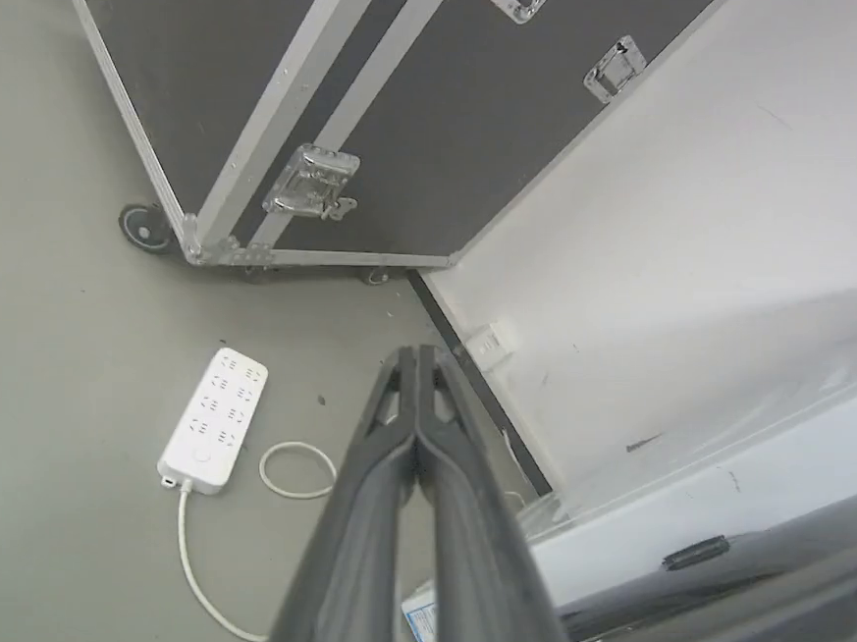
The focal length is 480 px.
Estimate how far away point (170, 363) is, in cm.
81.4
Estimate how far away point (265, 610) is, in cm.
65.3
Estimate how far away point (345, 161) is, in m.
0.844
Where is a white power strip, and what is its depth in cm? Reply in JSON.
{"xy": [215, 422], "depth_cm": 76.3}
